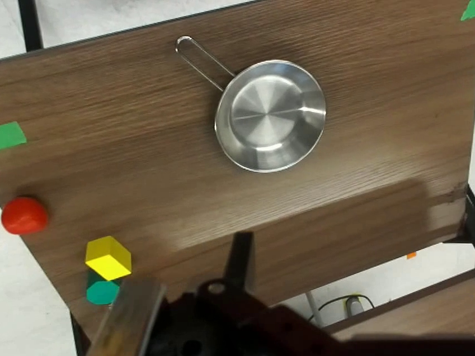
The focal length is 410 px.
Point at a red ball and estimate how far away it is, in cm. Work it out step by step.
Location: (24, 216)
Opposite edges: (24, 196), (24, 235)
Apparent size = 235 - 196 = 39 px
True size ≈ 4.1 cm
Distance from the camera = focal length * true size / apparent size = 410 * 4.1 / 39 = 43.1 cm
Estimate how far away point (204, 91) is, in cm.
45.9
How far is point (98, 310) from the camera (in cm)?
55.5
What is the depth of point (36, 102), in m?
0.411
